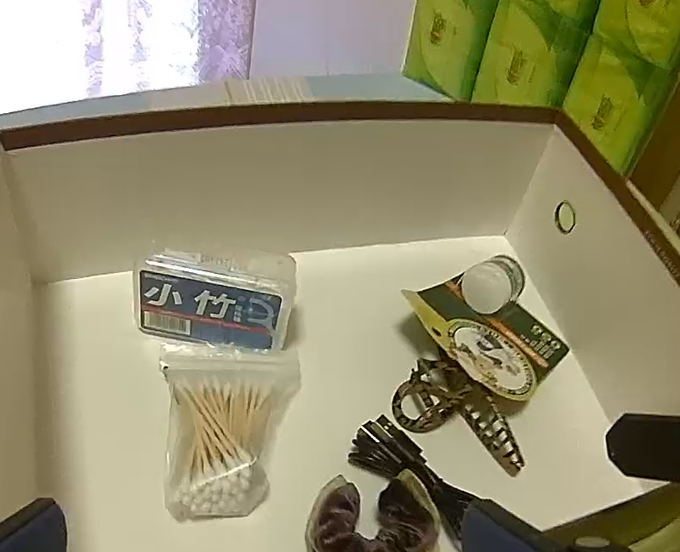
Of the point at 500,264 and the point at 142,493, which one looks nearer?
the point at 142,493

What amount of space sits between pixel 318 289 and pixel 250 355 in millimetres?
76

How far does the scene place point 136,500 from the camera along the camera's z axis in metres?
0.282

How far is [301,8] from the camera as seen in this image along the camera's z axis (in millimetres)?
1135

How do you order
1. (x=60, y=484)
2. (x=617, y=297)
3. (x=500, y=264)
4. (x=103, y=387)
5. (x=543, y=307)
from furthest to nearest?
1. (x=543, y=307)
2. (x=500, y=264)
3. (x=617, y=297)
4. (x=103, y=387)
5. (x=60, y=484)

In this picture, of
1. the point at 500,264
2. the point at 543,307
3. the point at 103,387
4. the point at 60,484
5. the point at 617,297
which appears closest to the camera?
the point at 60,484

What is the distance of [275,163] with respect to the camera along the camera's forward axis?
13.88 inches

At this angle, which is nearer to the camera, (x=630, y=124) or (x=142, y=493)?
(x=142, y=493)

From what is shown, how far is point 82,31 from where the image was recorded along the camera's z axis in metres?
1.239

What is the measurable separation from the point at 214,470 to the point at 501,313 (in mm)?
218

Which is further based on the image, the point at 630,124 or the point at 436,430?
the point at 630,124

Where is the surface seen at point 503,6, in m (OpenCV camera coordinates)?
(0.150, -0.243, 0.521)

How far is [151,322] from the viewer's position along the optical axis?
34.1 centimetres

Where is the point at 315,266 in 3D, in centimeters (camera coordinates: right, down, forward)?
(-1.6, -0.6, 41.1)

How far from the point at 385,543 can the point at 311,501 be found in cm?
5.3

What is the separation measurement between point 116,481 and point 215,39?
1.288 meters

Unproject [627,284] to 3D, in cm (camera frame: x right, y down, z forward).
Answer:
(17.1, 0.1, 35.0)

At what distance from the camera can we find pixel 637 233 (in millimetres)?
340

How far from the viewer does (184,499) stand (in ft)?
0.892

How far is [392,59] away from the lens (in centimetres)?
89.6

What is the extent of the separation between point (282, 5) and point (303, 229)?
38.30 inches

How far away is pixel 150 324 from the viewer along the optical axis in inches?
13.40

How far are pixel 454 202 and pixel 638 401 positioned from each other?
0.579ft
